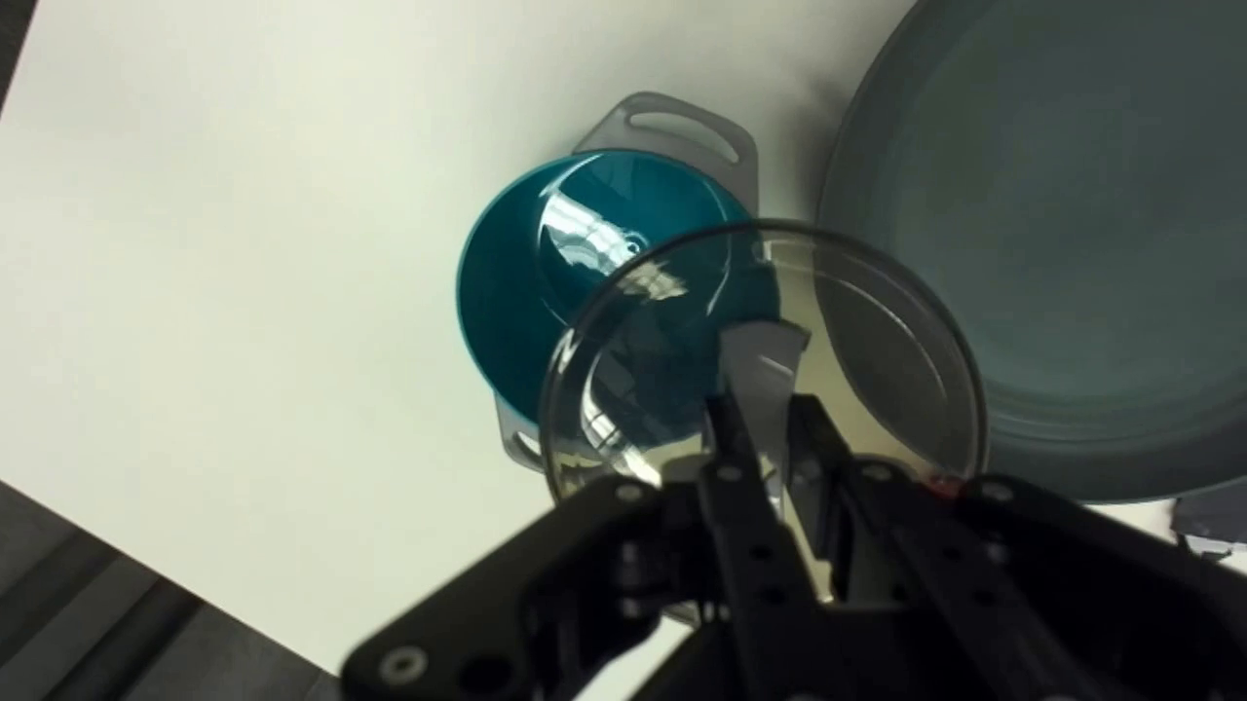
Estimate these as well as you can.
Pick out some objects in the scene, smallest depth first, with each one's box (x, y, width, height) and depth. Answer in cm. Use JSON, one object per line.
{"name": "dark gray plate", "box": [819, 0, 428, 500], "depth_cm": 28.9}
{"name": "teal pot", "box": [457, 92, 300, 377], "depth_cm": 31.7}

